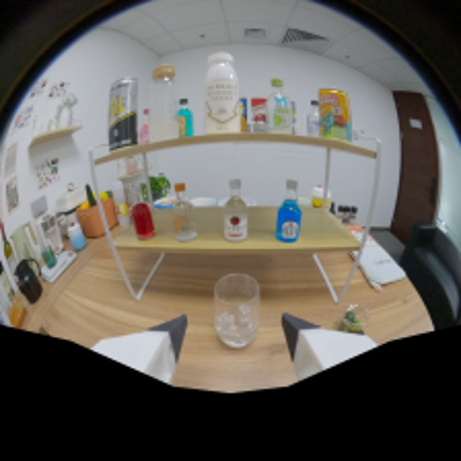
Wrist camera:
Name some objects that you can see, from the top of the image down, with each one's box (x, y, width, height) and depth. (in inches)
white bottle: [206, 51, 35, 83]; 7.9 in
glass jar with lid: [148, 64, 31, 78]; 7.6 in
black and silver can: [109, 76, 29, 74]; 7.4 in
clear liquor bottle: [265, 78, 27, 56]; 8.0 in
yellow drink can: [319, 88, 33, 54]; 7.0 in
teal bottle: [177, 99, 16, 39]; 12.0 in
white bottle: [307, 101, 12, 37]; 10.8 in
two-tier shelf rack: [88, 134, 293, 169]; 12.9 in
clear liquor bottle: [224, 179, 25, 62]; 10.6 in
blue liquor bottle: [276, 179, 27, 64]; 10.5 in
white bottle: [113, 181, 17, 45]; 28.8 in
clear liquor bottle: [173, 183, 25, 58]; 11.4 in
red liquid bottle: [132, 202, 22, 39]; 11.7 in
clear drinking glass: [214, 274, 45, 74]; 10.9 in

